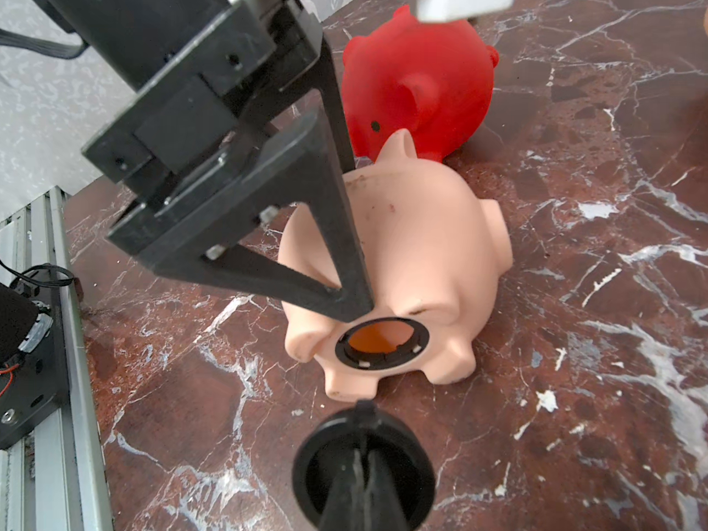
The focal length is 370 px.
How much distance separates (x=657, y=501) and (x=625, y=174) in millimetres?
183

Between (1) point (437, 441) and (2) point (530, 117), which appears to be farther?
(2) point (530, 117)

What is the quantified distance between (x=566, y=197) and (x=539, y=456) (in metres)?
0.159

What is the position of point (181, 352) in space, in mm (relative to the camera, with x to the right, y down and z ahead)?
(-130, 61, 284)

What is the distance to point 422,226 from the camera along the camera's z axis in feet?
0.496

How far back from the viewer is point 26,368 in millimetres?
314

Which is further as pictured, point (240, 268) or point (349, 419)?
point (240, 268)

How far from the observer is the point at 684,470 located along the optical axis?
152mm

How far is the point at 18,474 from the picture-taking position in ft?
0.870

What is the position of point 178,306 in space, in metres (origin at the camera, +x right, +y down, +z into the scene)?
(-0.148, 0.031, 0.315)

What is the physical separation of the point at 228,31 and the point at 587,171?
255mm

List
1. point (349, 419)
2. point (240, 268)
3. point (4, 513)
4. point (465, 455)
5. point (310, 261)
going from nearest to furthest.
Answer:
1. point (349, 419)
2. point (240, 268)
3. point (310, 261)
4. point (465, 455)
5. point (4, 513)

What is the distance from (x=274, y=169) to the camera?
0.095 m

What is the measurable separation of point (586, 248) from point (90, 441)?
13.74 inches

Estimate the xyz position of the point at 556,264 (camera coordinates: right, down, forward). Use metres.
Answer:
(0.123, -0.001, 0.224)

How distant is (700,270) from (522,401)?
11.7 centimetres

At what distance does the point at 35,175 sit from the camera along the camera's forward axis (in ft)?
1.812

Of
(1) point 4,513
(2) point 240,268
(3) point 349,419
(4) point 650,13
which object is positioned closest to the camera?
(3) point 349,419

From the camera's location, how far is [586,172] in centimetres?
25.5

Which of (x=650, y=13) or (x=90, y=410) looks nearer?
(x=90, y=410)

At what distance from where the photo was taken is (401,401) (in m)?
0.207

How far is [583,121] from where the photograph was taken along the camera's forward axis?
28.5 cm

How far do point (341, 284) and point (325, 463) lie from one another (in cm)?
6.2
